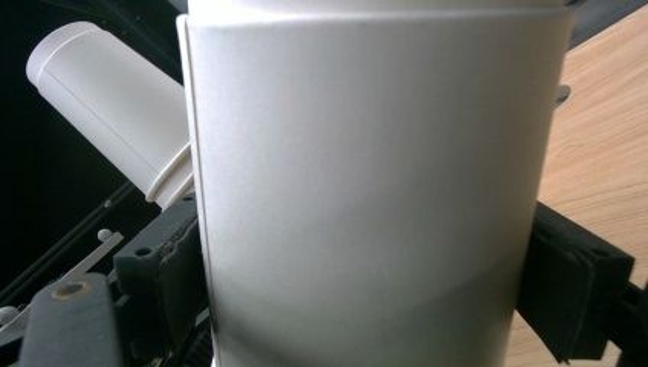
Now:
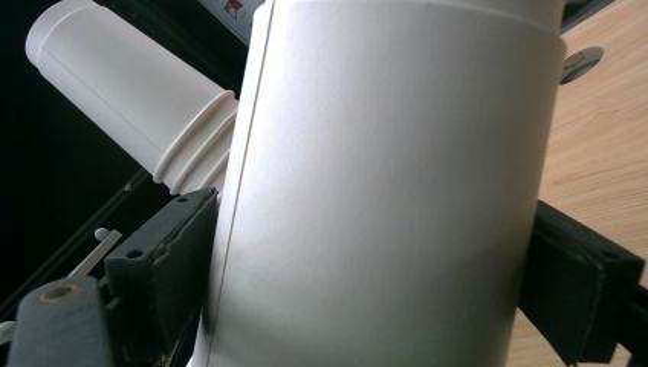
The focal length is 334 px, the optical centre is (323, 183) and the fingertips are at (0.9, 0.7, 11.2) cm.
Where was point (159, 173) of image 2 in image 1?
[152, 193]
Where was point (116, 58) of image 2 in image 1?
[116, 81]
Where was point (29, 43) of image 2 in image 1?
[30, 65]
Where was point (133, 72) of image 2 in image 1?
[131, 94]
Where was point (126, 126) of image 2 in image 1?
[121, 145]
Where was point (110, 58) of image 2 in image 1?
[110, 80]
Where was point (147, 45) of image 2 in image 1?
[146, 68]
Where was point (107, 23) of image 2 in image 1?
[108, 47]
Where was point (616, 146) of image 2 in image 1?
[584, 176]
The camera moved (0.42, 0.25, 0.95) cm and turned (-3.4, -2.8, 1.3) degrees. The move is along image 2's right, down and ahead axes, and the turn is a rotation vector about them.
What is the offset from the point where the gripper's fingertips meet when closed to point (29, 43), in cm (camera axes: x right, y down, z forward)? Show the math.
Same point in image 1: (30, 65)
Lens distortion: small
With the camera's turn undone = (30, 65) rotated by (3.4, 2.8, -1.3) degrees = (49, 54)
Disparity in x = 49 - 29 = 20 px
Pixels from centre = 49 - 323 = -274 px
Depth = (focal length * move right - pixels from centre * move ahead) / disparity = (334 * 0.42 - (-274) * 0.95) / 20 = (140.28 - (-260.3)) / 20 = 400.58 / 20 = 20.0 cm
Right of the camera ≈ -17.8 cm
Down from the camera ≈ -8.4 cm
Offset = (right, down, depth) - fingertips = (-17.8, -8.4, 20.0) - (0.9, 0.7, 11.2) = (-18.7, -9.1, 8.8) cm
Would the fingertips close on that exact spot? no
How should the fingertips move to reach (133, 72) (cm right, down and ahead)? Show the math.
Same point in image 1: (131, 94)
Lens distortion: small
With the camera's turn undone = (131, 94) rotated by (3.4, 2.8, -1.3) degrees = (147, 79)
Disparity in x = 147 - 133 = 14 px
Pixels from centre = 147 - 323 = -176 px
Depth = (focal length * move right - pixels from centre * move ahead) / disparity = (334 * 0.42 - (-176) * 0.95) / 14 = (140.28 - (-167.2)) / 14 = 307.48 / 14 = 22.0 cm
Right of the camera = (x - centre x) * depth / focal length = (133 - 323) * 22.0 / 334 = -12.5 cm
Down from the camera = (y - centre y) * depth / focal length = (72 - 183) * 22.0 / 334 = -7.3 cm
Offset = (right, down, depth) - fingertips = (-12.5, -7.3, 22.0) - (0.9, 0.7, 11.2) = (-13.4, -8.0, 10.8) cm
Would the fingertips close on that exact spot? no
